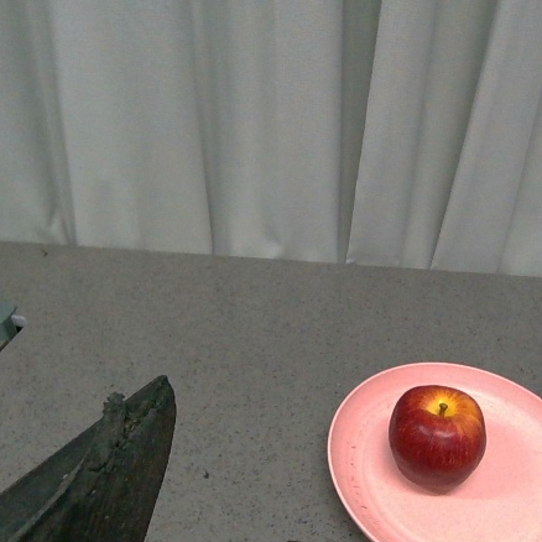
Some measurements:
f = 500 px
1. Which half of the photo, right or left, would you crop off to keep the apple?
Left
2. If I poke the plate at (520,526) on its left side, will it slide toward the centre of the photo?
No
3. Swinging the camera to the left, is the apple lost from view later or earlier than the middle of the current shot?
Earlier
